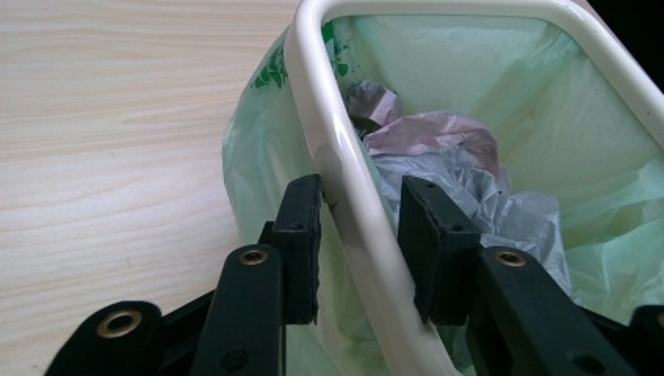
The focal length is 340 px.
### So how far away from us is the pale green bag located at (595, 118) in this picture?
16.5 centimeters

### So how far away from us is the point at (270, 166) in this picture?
13.6 centimeters

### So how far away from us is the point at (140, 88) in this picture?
26.2 centimeters

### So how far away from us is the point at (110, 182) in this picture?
22.6 centimeters

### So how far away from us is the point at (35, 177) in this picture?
21.7 centimeters

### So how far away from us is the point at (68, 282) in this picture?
19.6 centimeters

